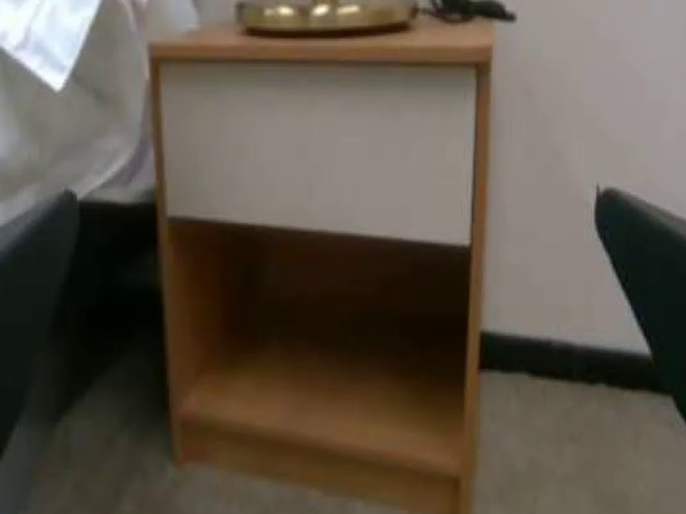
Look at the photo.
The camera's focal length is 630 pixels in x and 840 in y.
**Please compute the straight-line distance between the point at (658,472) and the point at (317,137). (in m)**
0.564

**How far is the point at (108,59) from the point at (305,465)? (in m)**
0.466

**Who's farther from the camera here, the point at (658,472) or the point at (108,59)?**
point at (658,472)

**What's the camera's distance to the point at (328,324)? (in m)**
1.027

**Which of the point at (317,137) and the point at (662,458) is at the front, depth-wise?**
point at (317,137)

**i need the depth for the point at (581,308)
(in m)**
1.015

